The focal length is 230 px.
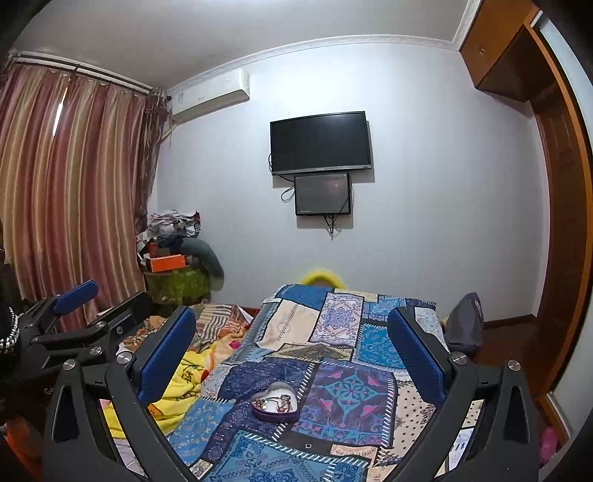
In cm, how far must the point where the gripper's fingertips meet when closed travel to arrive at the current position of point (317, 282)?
162.0

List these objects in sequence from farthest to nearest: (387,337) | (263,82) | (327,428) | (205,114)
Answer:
(205,114)
(263,82)
(387,337)
(327,428)

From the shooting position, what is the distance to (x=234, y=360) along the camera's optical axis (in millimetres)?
593

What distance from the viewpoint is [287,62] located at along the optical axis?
1.544m

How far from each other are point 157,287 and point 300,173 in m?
1.465

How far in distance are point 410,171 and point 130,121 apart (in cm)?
254.8

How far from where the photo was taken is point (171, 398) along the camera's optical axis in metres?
0.470

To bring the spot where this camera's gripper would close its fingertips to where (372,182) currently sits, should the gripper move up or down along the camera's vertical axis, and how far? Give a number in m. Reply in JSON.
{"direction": "up", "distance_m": 0.482}

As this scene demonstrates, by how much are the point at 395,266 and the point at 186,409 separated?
152.9cm

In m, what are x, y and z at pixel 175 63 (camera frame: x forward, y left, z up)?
(1.486, 1.101, 1.763)

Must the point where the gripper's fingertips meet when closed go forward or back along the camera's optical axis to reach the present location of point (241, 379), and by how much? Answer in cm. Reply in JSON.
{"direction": "forward", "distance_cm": 35.5}

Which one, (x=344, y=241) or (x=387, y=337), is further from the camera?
(x=344, y=241)

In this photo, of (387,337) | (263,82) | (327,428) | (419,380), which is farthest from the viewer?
(263,82)

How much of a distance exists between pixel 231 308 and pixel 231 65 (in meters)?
2.170

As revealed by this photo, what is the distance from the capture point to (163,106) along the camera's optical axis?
6.111 feet

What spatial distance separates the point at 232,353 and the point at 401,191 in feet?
4.743

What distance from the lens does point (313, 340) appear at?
2.512 ft

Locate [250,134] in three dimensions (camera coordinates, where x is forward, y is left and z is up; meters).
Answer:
(1.735, 0.322, 0.924)

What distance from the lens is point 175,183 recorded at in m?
2.035

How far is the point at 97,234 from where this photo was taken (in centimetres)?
138.9

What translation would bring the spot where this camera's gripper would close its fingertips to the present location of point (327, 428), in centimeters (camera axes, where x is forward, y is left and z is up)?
(20.8, -7.3, -32.1)

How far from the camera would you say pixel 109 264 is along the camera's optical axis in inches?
57.90

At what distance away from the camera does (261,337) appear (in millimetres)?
756

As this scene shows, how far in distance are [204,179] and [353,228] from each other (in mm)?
1366

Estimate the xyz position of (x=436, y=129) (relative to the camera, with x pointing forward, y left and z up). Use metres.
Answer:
(1.283, -1.089, 0.858)

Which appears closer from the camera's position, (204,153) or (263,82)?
(263,82)

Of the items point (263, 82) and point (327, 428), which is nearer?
point (327, 428)
